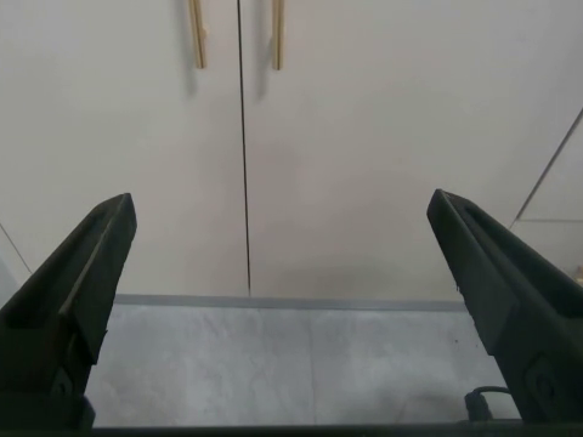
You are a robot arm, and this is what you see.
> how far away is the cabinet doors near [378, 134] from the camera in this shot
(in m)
0.493
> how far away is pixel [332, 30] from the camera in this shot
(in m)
0.407
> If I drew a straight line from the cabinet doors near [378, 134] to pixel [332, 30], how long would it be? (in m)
0.137
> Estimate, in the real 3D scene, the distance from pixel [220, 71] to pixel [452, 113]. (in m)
0.268
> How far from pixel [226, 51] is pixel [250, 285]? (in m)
0.402
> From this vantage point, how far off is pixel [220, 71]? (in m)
0.432
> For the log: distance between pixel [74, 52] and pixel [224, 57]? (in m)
0.163
